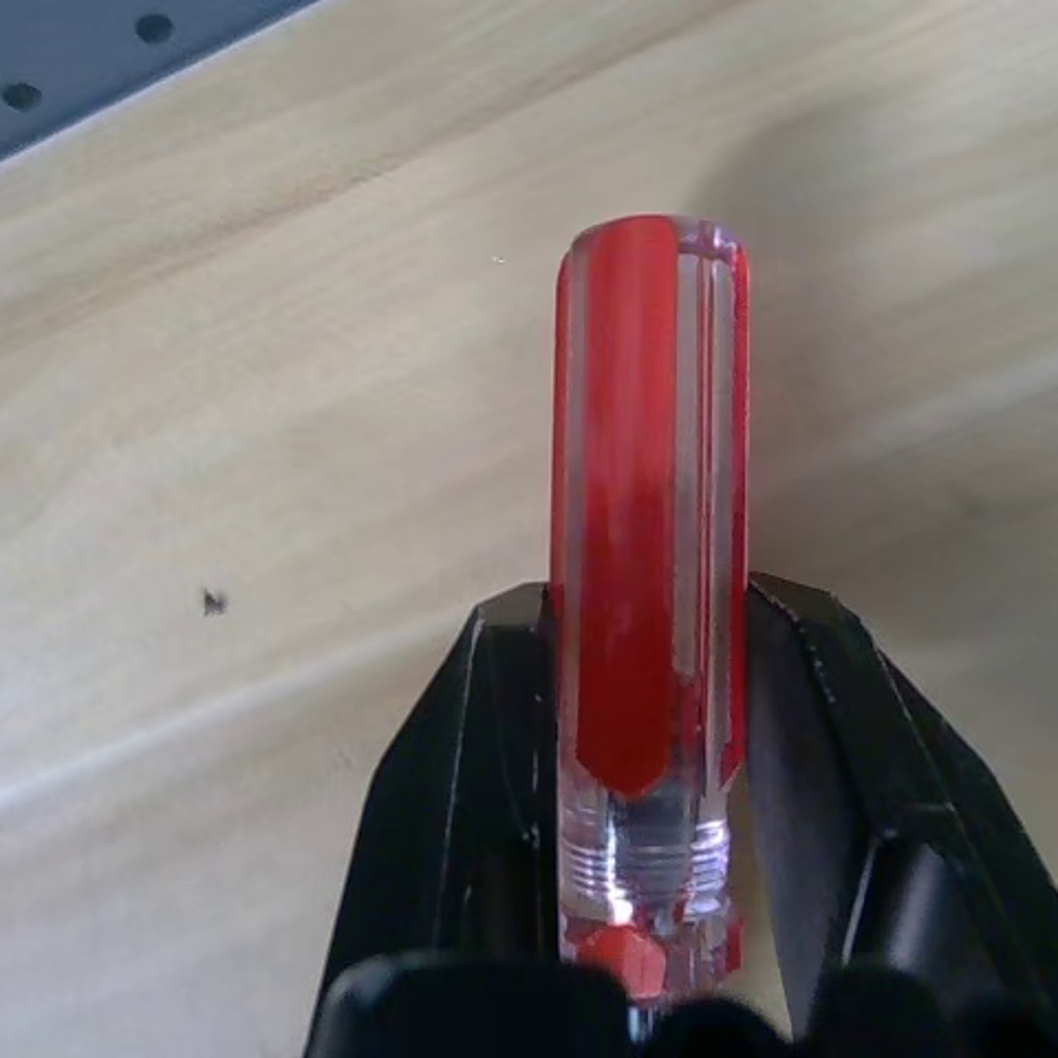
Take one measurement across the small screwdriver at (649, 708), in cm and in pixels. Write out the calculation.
Real size ~ 8.9 cm
Endpoints: (649, 214), (649, 1003)
Apparent size = 1003 - 214 = 789 px
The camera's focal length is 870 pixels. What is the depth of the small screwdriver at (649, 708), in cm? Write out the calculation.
Depth = focal length * real size / apparent size = 870 * 8.9 / 789 = 9.8 cm
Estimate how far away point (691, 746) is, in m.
0.10
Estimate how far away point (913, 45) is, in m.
0.12
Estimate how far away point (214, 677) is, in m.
0.13
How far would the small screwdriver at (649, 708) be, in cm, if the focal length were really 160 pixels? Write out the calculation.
Depth = focal length * real size / apparent size = 160 * 8.9 / 789 = 1.8 cm
